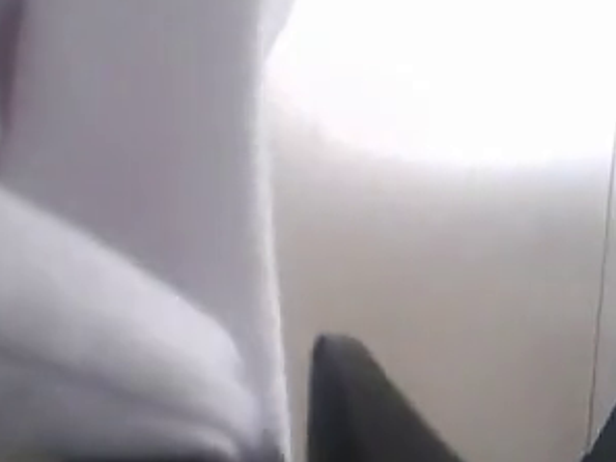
please estimate depth for the spot at pixel (500, 260)
(in millimetres) Roughly is fine.
Answer:
Around 467 millimeters.
Verify: the spot at pixel (542, 191) has smaller depth from the camera than the spot at pixel (411, 148).
Answer:
No.
Depth of the spot at pixel (610, 40) minus depth of the spot at pixel (324, 21) (millimetres)? Roughly is fine.
Answer:
Around 305 millimeters.
What's the depth to the spot at pixel (374, 148) (millimetres)? Roughly is fine.
Answer:
Around 331 millimeters.
